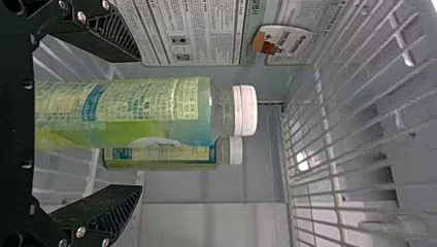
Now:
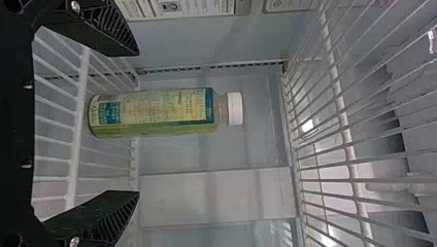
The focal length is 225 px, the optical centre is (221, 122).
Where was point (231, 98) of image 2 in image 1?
[233, 141]
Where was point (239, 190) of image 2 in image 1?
[236, 224]
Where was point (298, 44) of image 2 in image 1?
[296, 91]
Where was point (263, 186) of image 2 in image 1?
[259, 221]
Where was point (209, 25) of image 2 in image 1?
[217, 72]
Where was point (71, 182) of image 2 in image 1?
hidden
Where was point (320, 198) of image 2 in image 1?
[312, 237]
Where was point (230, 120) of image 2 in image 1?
[231, 161]
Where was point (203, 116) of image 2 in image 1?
[207, 157]
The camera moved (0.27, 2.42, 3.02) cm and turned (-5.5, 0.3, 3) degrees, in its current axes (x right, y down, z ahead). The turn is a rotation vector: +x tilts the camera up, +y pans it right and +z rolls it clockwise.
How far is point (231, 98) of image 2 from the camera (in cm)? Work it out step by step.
Match in image 1: (233, 141)
Lens distortion: small
Corrected for the turn = (233, 141) rotated by (5.5, -0.3, -3) degrees = (232, 119)
Parallax in y = 119 - 98 = 21 px
Pixels from centre = 119 - 122 = -3 px
Depth = (focal length * move down - pixels from centre * move ahead) / parallax = (225 * 2.42 - (-3) * 3.02) / 21 = (544.5 - (-9.06)) / 21 = 553.56 / 21 = 26.4 cm
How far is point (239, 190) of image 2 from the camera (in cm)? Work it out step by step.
Match in image 1: (236, 224)
Lens distortion: small
Corrected for the turn = (236, 224) rotated by (5.5, -0.3, -3) degrees = (239, 198)
Parallax in y = 198 - 190 = 8 px, too small to triangulate
Depth by eye: about 38.1 cm
